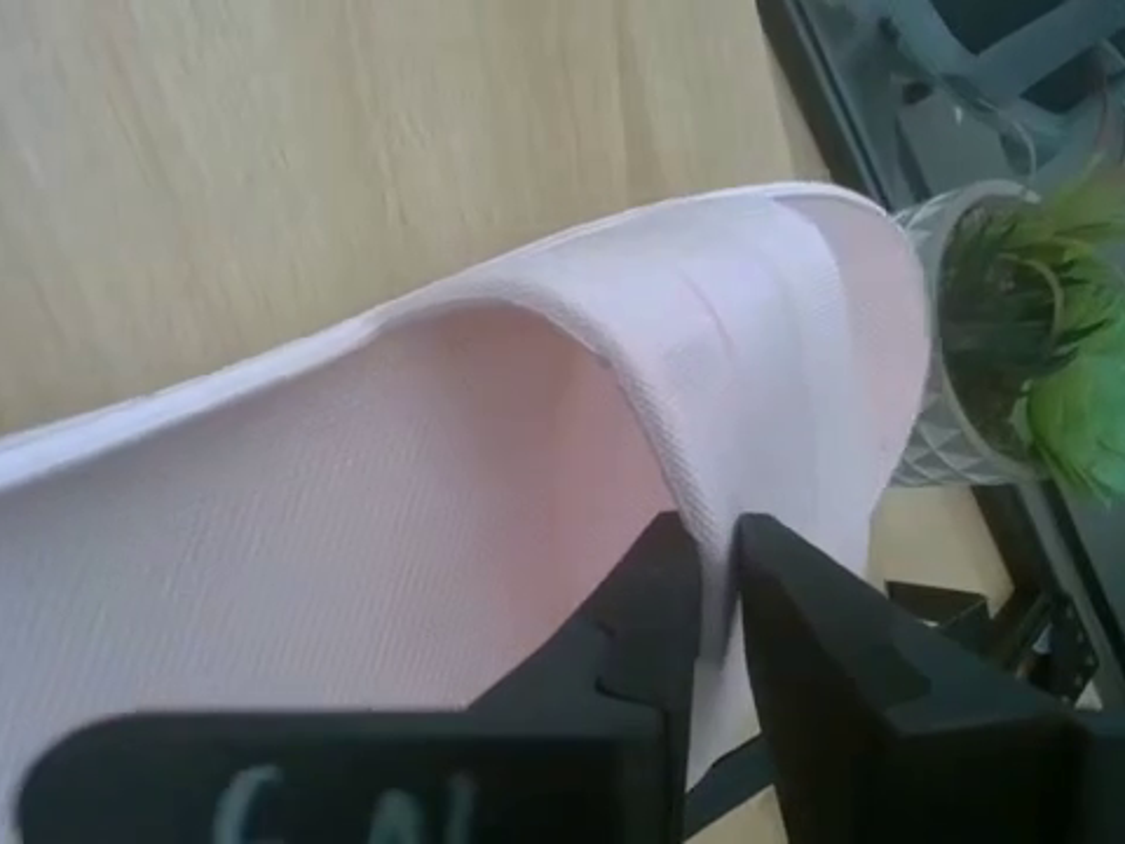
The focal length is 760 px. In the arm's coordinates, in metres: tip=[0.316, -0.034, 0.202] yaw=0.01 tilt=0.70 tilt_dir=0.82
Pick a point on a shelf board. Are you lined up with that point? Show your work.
Shelf board: at (263, 141)
Going straight down, the gripper lands at: (541, 535)
Offset right in the picture ≈ -0.061 m
Offset up in the picture ≈ 0.077 m
Picture right, in the arm's axes = (cos(yaw), sin(yaw)) = (cos(0.01), sin(0.01)) = (1.000, 0.010)
Picture up, in the arm's axes = (-sin(yaw), cos(yaw)) = (-0.010, 1.000)
Move = offset right · picture right + offset up · picture up = -0.061 · (1.000, 0.010) + 0.077 · (-0.010, 1.000) = (-0.062, 0.076) m
Target = tip + move = (0.316, -0.034) + (-0.062, 0.076) = (0.254, 0.042) m
Distance to move = √((-0.062)² + 0.076²) = 0.098 m
Lined up (within 0.02 m)? 0.098 ≥ 0.02, so no
